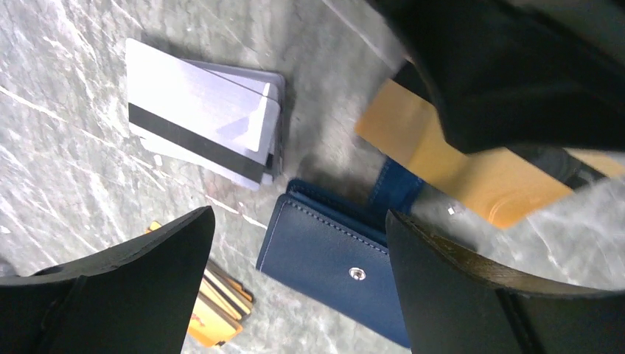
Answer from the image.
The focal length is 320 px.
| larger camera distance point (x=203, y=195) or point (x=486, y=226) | point (x=203, y=195) |
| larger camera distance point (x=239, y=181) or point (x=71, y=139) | point (x=71, y=139) |
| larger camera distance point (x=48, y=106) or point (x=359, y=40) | point (x=48, y=106) |
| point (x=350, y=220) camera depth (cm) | 15.7 |
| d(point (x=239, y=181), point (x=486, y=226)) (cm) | 12.8 |
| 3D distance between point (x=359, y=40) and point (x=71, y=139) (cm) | 21.1 |
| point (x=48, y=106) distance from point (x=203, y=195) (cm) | 12.4 |
